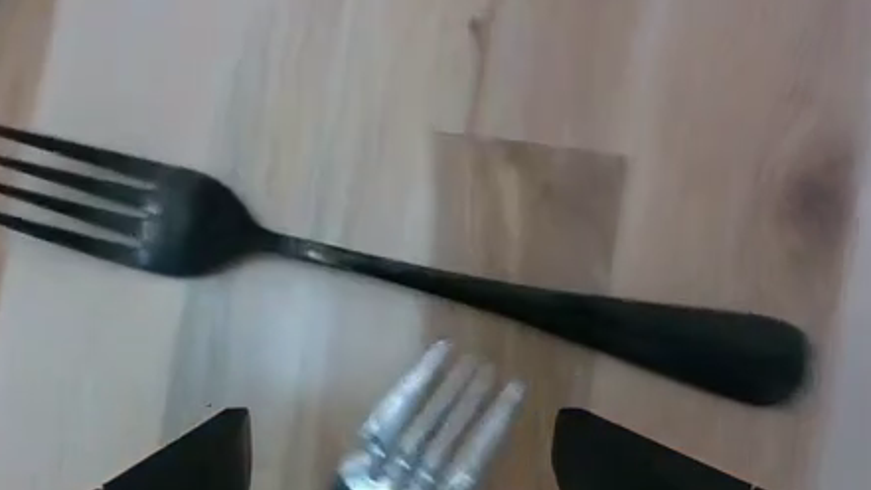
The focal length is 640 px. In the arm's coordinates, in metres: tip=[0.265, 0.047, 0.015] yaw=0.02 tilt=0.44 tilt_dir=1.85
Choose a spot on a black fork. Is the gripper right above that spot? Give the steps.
Black fork: pixel (498, 297)
Where the gripper would land: (407, 427)
Error right in the picture ~ 0.019 m
Error up in the picture ~ 0.027 m
Picture right, in the arm's axes = (cos(yaw), sin(yaw)) = (cos(0.02), sin(0.02)) = (1.000, 0.020)
Picture up, in the arm's axes = (-sin(yaw), cos(yaw)) = (-0.020, 1.000)
Move = error right * picture right + error up * picture up = 0.019 * (1.000, 0.020) + 0.027 * (-0.020, 1.000) = (0.018, 0.027) m
Goal = tip + move = (0.265, 0.047) + (0.018, 0.027) = (0.283, 0.074) m
Distance to move = sqrt(0.018**2 + 0.027**2) = 0.032 m
Lined up (within 0.02 m)? 0.032 >= 0.02, so no
